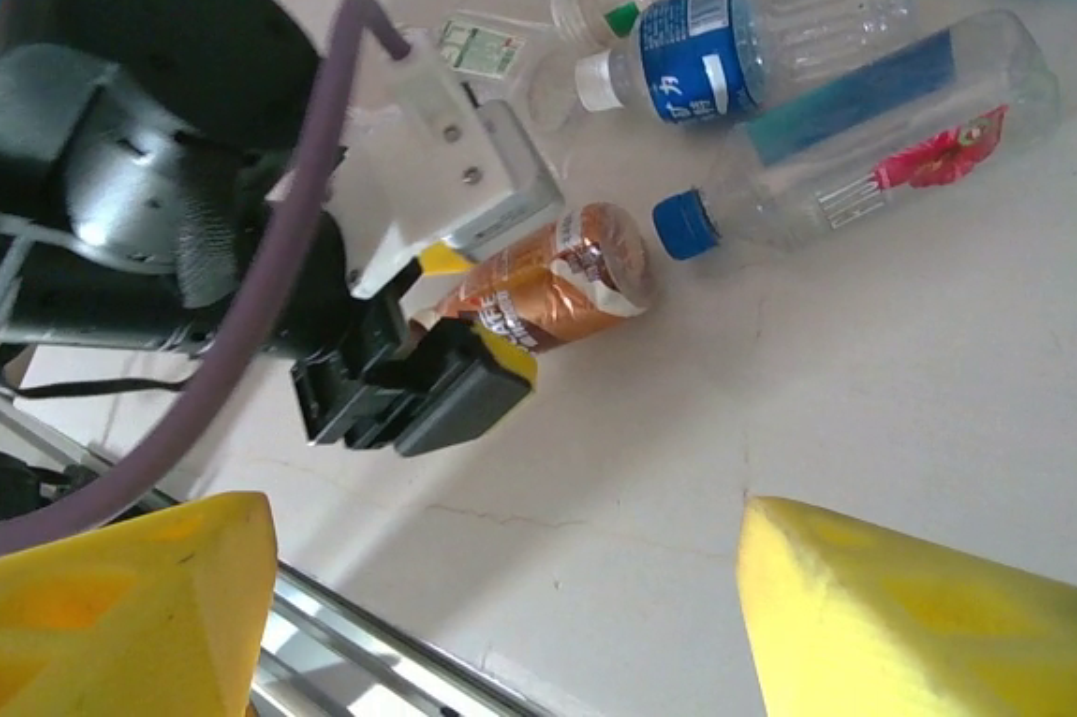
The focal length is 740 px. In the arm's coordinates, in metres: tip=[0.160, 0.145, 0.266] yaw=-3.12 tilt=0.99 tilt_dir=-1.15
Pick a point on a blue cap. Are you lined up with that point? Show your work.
Blue cap: pixel (684, 229)
Where the gripper would land if lowered vertically: (831, 573)
Offset right in the picture ≈ -0.033 m
Offset up in the picture ≈ 0.147 m
Picture right, in the arm's axes = (cos(yaw), sin(yaw)) = (cos(-3.12), sin(-3.12)) = (-1.000, -0.022)
Picture up, in the arm's axes = (-sin(yaw), cos(yaw)) = (0.022, -1.000)
Move = offset right × picture right + offset up × picture up = -0.033 × (-1.000, -0.022) + 0.147 × (0.022, -1.000) = (0.036, -0.146) m
Target = tip + move = (0.160, 0.145) + (0.036, -0.146) = (0.196, -0.001) m
Length of the move = √(0.036² + (-0.146)²) = 0.150 m
Lined up (within 0.02 m)? 0.150 ≥ 0.02, so no
